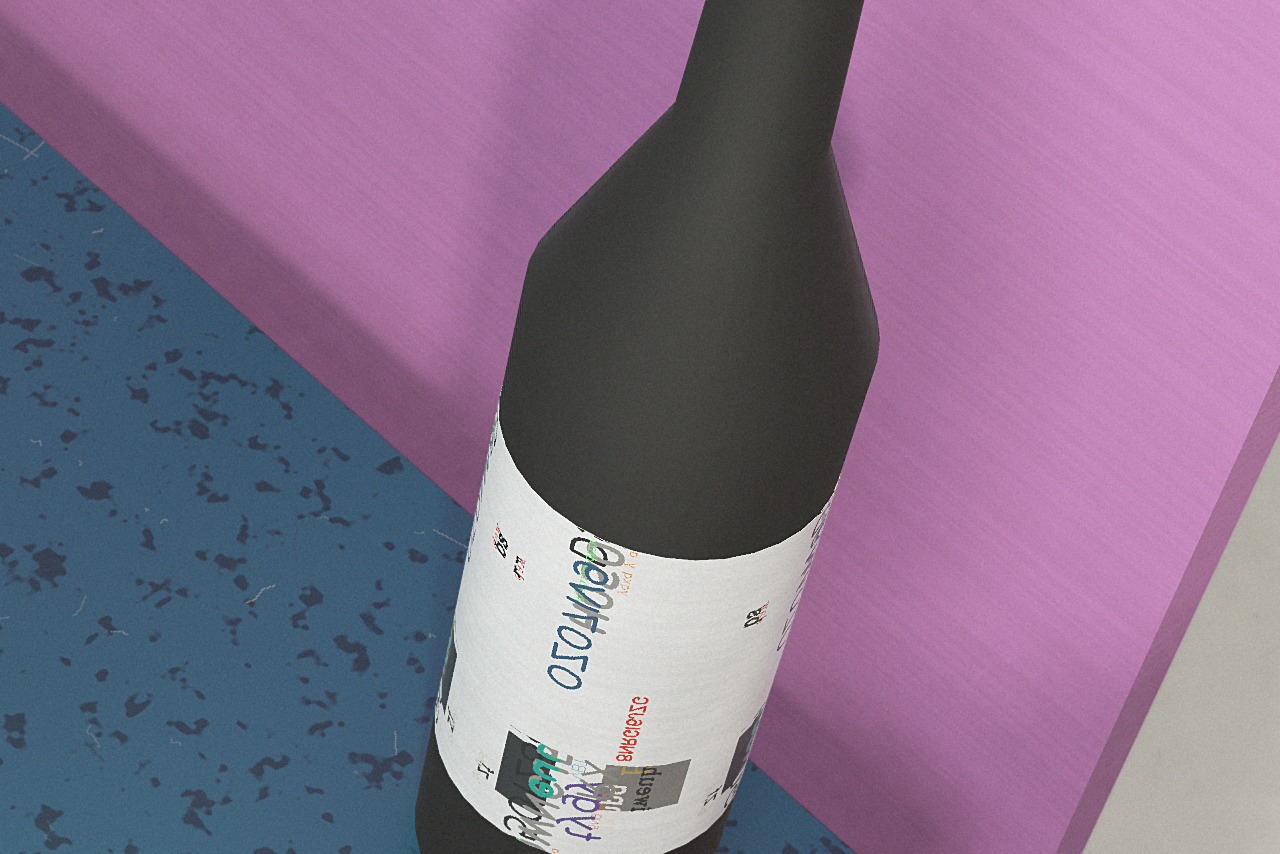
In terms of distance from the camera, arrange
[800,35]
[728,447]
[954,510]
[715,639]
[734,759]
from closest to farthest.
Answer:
[800,35] < [728,447] < [715,639] < [734,759] < [954,510]

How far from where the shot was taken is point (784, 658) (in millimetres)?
918

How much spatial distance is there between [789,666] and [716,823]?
15.0 cm

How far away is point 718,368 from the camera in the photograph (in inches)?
25.33

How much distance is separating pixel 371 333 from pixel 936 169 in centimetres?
26.2

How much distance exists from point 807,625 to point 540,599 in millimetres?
216

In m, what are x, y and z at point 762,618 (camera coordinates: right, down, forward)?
(0.027, 0.042, 0.705)

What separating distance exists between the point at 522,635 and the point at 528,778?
4.5cm

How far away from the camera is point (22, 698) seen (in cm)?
80.8

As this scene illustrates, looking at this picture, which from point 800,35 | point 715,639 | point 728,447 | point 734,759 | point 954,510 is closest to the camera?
point 800,35

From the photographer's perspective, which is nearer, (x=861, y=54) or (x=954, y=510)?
(x=861, y=54)

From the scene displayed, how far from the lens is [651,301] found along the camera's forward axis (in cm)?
64.1

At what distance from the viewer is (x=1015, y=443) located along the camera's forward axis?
0.808 metres

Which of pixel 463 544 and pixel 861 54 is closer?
pixel 861 54

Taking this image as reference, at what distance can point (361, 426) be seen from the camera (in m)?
0.890

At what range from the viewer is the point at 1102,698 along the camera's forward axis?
829 mm

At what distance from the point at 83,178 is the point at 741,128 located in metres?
0.366

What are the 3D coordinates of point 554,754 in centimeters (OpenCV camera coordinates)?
(-1.9, 7.4, 72.9)

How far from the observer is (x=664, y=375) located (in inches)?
25.39

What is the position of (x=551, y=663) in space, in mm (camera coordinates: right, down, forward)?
(-19, 52, 709)

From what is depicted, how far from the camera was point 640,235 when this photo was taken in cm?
64.0

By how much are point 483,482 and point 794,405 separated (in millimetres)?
92

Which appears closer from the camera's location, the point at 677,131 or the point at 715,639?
the point at 677,131
